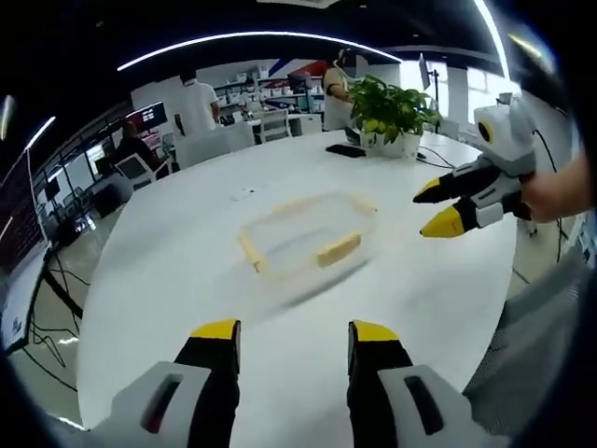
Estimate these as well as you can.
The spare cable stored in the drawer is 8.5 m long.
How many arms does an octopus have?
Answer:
Eight arms
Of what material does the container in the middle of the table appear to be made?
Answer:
Clear plastic
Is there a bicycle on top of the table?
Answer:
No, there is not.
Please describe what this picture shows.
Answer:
The picture shows a white table in an office bearing a clear container and a leafy green plant, with yellow-tipped grippers in the foreground and at the right, and people in the background.
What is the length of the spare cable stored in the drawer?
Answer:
The spare cable is 8.5 m long.
Under 1300 mm from the camera, the potted plant at (390, 110)? Answer yes or no.
Answer:
yes
The dark phone at (346, 149) and the point at (398, 141): which is further from the camera?
Answer:
I'd go with the dark phone at (346, 149).
